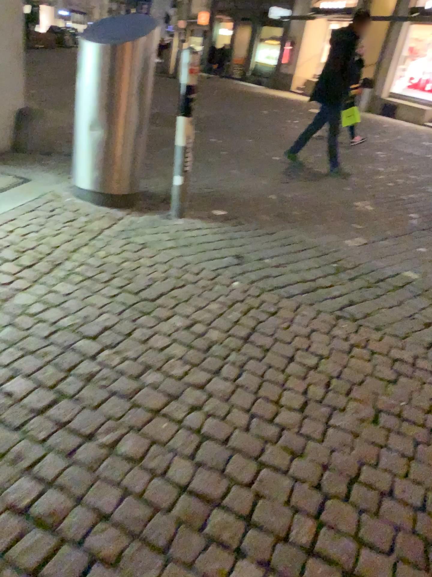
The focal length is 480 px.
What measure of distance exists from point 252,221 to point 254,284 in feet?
3.92

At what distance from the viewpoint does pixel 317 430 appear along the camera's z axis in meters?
1.82

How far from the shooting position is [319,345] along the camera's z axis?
2359 mm

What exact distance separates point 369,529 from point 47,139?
13.9 feet

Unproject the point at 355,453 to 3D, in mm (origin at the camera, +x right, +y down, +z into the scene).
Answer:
(508, 618, 1735)

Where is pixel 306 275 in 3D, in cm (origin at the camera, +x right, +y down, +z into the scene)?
(58, -5, 309)

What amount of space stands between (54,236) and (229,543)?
2.14 m

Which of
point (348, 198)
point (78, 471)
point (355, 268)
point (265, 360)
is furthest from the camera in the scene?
point (348, 198)

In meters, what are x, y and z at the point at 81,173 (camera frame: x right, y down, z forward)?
(-0.95, -0.77, 3.38)

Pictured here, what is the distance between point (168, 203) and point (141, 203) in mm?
217

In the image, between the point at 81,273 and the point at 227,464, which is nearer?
the point at 227,464

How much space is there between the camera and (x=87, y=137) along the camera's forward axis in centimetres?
328

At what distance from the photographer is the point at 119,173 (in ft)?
11.4

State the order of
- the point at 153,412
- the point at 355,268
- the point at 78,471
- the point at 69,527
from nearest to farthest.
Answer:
the point at 69,527
the point at 78,471
the point at 153,412
the point at 355,268

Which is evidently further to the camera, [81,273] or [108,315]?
[81,273]

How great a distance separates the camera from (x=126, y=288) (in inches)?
99.6

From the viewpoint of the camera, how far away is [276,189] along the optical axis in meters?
4.89

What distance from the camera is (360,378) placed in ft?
7.06

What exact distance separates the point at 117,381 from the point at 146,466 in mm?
432

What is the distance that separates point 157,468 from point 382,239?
3.07m

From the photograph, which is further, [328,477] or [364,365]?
[364,365]

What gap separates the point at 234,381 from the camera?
2.00 m

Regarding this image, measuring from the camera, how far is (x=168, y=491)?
147cm
